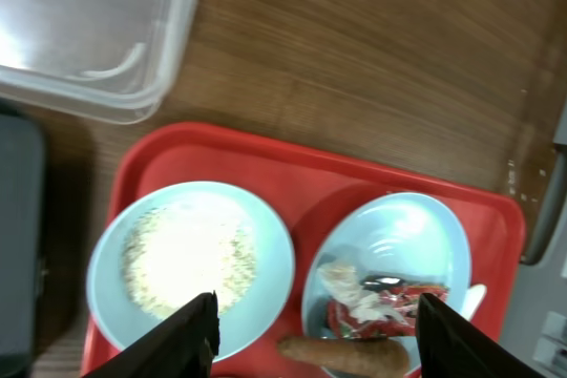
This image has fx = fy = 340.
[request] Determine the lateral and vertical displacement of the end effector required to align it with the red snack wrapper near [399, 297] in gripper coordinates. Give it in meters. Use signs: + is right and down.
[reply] +0.076, +0.160
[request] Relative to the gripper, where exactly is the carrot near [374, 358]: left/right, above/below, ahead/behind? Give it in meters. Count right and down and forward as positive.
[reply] +0.047, +0.182, +0.125
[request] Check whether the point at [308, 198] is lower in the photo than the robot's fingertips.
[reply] no
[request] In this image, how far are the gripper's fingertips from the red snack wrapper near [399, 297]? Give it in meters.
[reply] 0.248
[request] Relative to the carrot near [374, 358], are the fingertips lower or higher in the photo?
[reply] higher
